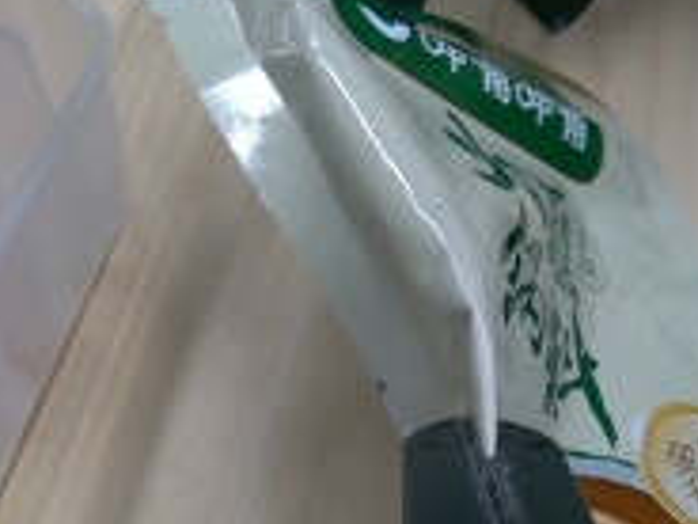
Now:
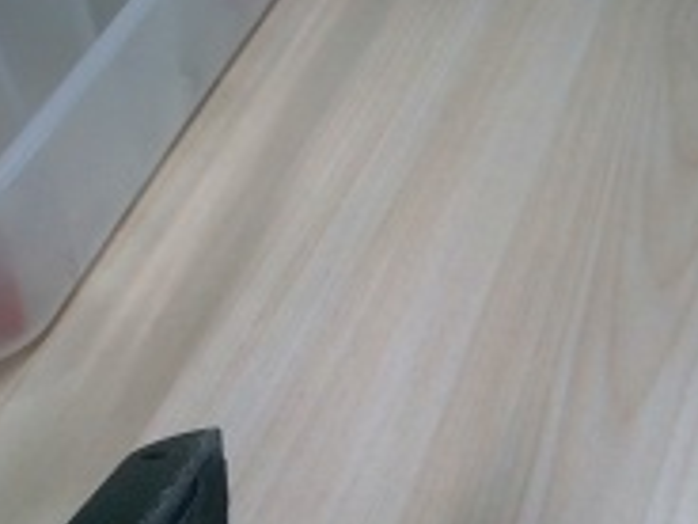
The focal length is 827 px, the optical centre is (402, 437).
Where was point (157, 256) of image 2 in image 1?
out of view
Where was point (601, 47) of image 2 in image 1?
hidden
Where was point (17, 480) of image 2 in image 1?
out of view
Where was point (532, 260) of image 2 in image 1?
out of view
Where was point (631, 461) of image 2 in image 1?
out of view
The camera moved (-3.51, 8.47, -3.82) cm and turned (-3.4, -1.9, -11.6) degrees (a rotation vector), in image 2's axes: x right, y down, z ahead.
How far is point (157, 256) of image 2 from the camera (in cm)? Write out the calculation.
Same point in image 1: out of view, so can't triangulate
Estimated depth ~ 18.8 cm
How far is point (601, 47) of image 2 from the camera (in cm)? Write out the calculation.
Same point in image 1: hidden, so can't triangulate
Estimated depth ~ 24.2 cm
